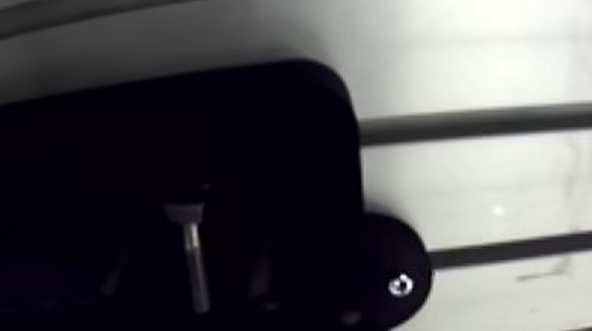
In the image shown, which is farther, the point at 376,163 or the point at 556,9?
the point at 376,163

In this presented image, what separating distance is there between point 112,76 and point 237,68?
3.7 centimetres

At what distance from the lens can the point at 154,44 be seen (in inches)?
6.24

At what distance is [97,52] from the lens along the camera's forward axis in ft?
0.52

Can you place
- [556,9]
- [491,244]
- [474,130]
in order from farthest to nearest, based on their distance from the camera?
[491,244] > [474,130] > [556,9]

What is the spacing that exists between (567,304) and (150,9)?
18.3cm

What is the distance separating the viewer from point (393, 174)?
7.01 inches

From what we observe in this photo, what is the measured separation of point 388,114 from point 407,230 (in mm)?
39

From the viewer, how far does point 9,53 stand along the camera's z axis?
0.16 m

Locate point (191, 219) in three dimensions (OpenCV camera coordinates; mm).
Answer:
(-30, 15, 162)

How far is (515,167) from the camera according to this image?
177mm

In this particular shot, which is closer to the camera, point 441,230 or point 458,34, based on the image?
point 458,34

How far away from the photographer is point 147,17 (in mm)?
155

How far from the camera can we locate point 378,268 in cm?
18.2

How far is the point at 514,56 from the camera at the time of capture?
160 mm

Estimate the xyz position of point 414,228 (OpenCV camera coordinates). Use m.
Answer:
(0.039, 0.021, 0.187)

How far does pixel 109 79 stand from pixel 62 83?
0.60 inches

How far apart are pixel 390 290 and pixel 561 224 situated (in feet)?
0.21

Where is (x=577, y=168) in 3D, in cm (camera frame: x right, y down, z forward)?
(9.4, 0.0, 17.7)

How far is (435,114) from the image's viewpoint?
174mm

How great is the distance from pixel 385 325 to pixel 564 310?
7.6cm

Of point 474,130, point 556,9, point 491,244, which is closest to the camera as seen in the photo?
point 556,9
